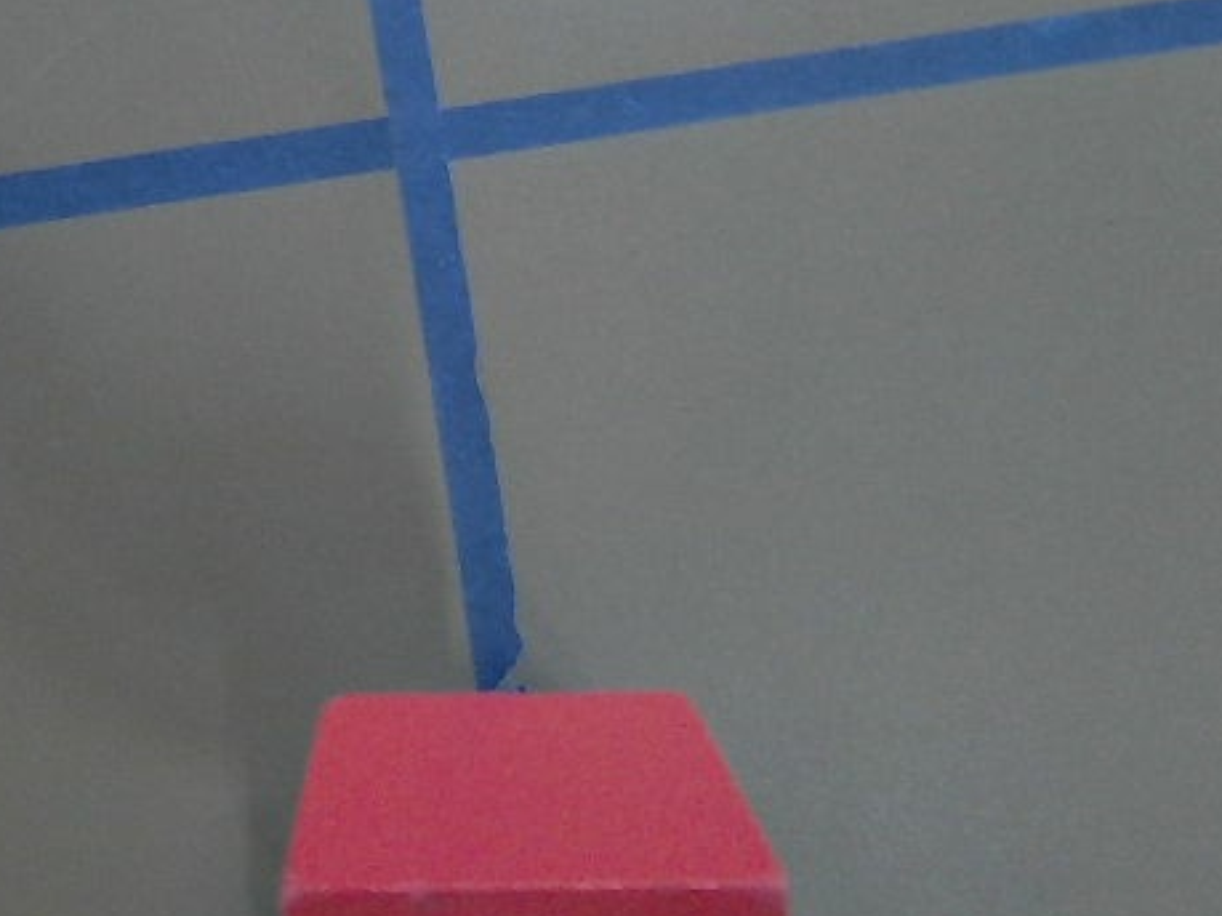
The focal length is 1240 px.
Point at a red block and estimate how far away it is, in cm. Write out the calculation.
Pixel: (493, 842)
Opposite edges: (294, 844), (768, 844)
Size in the image = 768 − 294 = 474 px
Physical size ≈ 5.4 cm
Depth = focal length × physical size ÷ size in the image = 1240 × 5.4 ÷ 474 = 14.1 cm
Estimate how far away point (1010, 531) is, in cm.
24.0
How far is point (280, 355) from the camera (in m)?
0.234
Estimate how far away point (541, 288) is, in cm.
23.6
